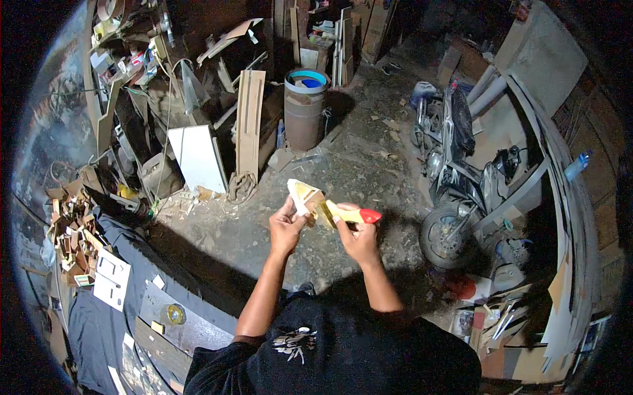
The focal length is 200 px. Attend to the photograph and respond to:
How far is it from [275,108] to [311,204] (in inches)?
55.86

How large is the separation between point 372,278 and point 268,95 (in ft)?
5.51

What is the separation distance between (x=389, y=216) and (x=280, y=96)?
1416 millimetres

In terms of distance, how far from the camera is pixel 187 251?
1268mm

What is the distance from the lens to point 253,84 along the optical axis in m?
1.15

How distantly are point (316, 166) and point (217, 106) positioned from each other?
0.98 m

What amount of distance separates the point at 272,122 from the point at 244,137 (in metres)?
0.31

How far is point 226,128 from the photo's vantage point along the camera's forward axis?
1348 mm

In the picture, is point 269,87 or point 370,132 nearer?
point 269,87

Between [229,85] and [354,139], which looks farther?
[354,139]

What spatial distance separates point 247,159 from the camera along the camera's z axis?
1496 mm

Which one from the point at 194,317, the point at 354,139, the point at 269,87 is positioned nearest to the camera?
the point at 194,317

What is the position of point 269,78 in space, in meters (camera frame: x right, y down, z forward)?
(-0.646, -1.511, 2.080)

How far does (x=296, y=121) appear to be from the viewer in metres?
1.50

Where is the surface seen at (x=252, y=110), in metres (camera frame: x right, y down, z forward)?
(-0.498, -0.654, 1.275)

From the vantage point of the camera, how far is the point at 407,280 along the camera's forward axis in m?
1.45

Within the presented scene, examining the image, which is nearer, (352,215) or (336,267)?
(352,215)

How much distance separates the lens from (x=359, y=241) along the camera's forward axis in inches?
14.81

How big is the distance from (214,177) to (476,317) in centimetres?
222.4

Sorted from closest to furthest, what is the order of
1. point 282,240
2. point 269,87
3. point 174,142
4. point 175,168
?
point 282,240
point 174,142
point 175,168
point 269,87

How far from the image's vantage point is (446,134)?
1425mm

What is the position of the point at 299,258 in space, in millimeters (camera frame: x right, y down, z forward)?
(-170, 416, 1462)

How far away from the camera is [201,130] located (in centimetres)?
110.0
